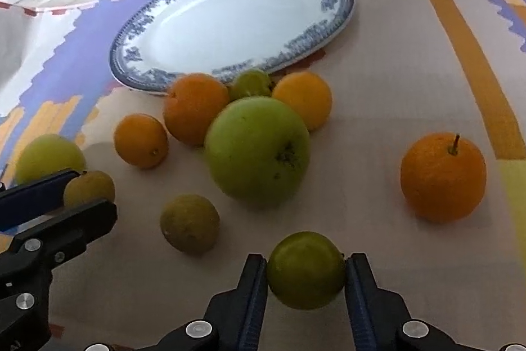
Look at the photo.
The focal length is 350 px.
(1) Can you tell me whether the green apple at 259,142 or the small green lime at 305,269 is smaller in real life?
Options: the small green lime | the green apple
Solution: the small green lime
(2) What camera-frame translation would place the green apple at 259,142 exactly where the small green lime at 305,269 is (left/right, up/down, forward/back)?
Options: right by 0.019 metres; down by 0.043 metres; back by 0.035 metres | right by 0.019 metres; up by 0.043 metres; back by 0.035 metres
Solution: right by 0.019 metres; down by 0.043 metres; back by 0.035 metres
